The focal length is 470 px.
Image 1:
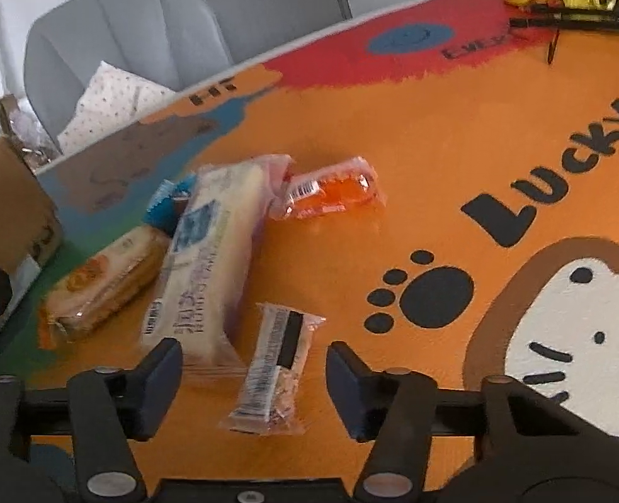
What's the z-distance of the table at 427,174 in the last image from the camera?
27.8 centimetres
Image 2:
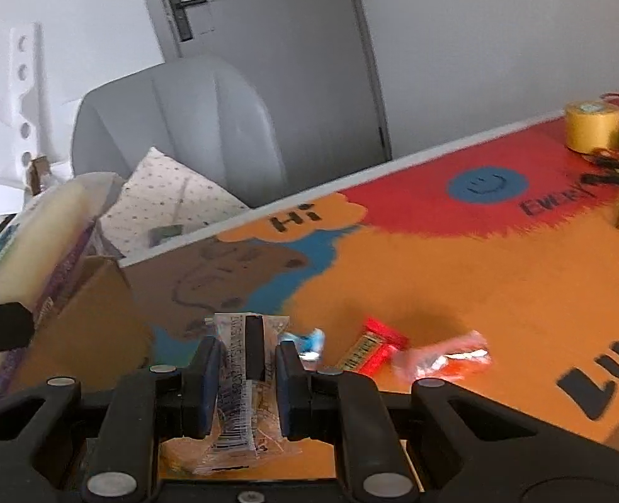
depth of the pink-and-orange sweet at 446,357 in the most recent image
27.5 centimetres
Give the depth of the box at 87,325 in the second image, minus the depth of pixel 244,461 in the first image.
10.2 centimetres
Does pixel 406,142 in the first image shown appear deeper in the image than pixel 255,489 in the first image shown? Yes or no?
Yes
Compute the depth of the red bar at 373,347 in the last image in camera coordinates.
30.7 centimetres
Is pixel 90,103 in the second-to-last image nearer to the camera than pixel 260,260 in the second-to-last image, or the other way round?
Pixel 260,260 in the second-to-last image
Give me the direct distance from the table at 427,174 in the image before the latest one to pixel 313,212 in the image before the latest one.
7.5 centimetres
